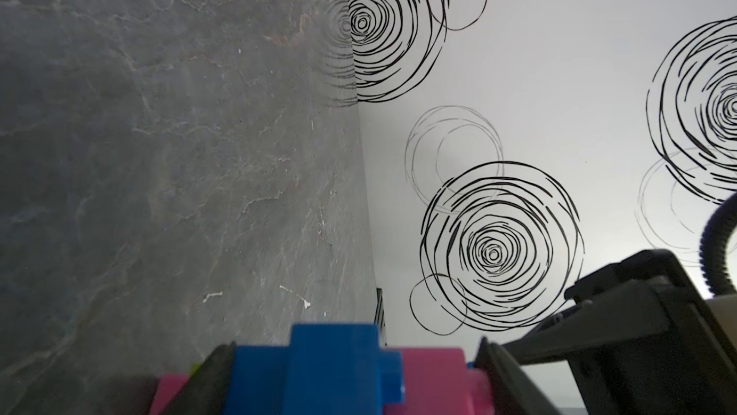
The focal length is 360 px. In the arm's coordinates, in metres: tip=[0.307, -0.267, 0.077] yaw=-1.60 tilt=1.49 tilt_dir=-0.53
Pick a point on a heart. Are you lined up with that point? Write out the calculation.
Heart: at (316, 414)
Spot straight below the gripper: (116, 365)
Error right in the image ≈ -0.031 m (measured in the arm's xy plane; from this camera angle, the point appears right of the landing spot)
Error up in the image ≈ -0.011 m
Image right, in the arm's axes = (cos(yaw), sin(yaw)) = (cos(-1.60), sin(-1.60)) = (-0.029, -1.000)
Image up, in the arm's axes = (-sin(yaw), cos(yaw)) = (1.000, -0.029)
Move = error right × image right + error up × image up = -0.031 × (-0.029, -1.000) + (-0.011) × (1.000, -0.029) = (-0.010, 0.031) m
New position = tip + move = (0.307, -0.267) + (-0.010, 0.031) = (0.297, -0.236) m
Length of the move = √((-0.010)² + 0.031²) = 0.033 m
Lined up (within 0.02 m)? 0.033 ≥ 0.02, so no
